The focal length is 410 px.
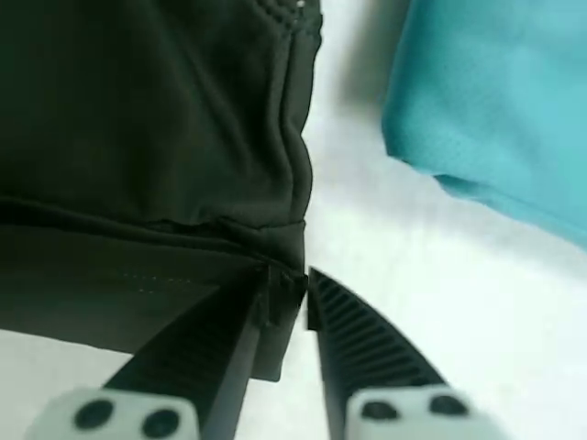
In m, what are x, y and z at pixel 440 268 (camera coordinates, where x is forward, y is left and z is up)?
(0.130, -0.043, -0.015)

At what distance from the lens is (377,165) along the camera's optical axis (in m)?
0.121

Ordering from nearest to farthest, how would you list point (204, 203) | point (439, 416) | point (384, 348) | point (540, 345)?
point (439, 416)
point (384, 348)
point (204, 203)
point (540, 345)

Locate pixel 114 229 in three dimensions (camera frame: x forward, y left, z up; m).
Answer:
(0.120, 0.055, -0.003)

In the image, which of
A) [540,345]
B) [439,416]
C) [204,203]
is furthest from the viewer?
[540,345]

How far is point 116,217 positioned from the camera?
11.9cm

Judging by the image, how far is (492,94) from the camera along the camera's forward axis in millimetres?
87

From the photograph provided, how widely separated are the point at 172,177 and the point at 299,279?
0.155 ft

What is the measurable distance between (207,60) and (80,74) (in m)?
0.034

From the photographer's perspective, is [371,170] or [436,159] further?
[371,170]

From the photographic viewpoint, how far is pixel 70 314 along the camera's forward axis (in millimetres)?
128

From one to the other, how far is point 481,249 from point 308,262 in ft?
0.177

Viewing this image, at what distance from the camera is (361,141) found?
11.9 cm

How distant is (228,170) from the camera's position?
0.116m

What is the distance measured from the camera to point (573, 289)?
13.4 cm

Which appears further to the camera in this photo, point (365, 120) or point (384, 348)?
point (365, 120)

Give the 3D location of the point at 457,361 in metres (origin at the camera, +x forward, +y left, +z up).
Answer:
(0.140, -0.052, -0.048)

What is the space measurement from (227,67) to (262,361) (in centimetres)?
8.9

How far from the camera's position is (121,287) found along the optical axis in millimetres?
125

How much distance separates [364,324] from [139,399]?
2.11 inches

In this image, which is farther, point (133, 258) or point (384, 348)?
point (133, 258)

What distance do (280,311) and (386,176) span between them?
0.052 meters

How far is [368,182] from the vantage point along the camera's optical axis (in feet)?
0.400
